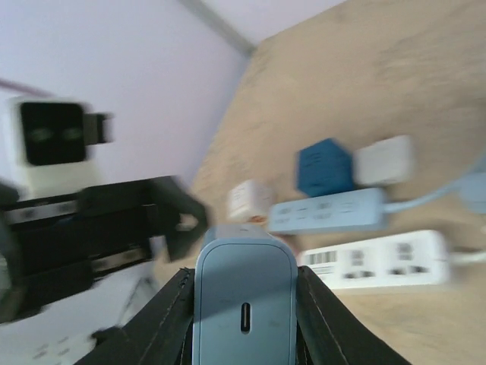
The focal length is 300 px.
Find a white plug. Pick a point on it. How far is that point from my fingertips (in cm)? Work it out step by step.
Where the fingertips would meet: at (245, 284), depth ≈ 9.6 cm
White plug: at (385, 163), depth ≈ 35.1 cm
Forward = object depth - fingertip depth = 35.1 - 9.6 = 25.5 cm
Right of the fingertips ≈ 16.8 cm
Down from the fingertips ≈ -5.4 cm
Total distance = sqrt(forward^2 + right^2 + down^2) = sqrt(25.5^2 + 16.8^2 + (-5.4)^2) = 31.0 cm
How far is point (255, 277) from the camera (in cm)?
8.0
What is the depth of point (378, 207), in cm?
32.3
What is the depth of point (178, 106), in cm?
80.3
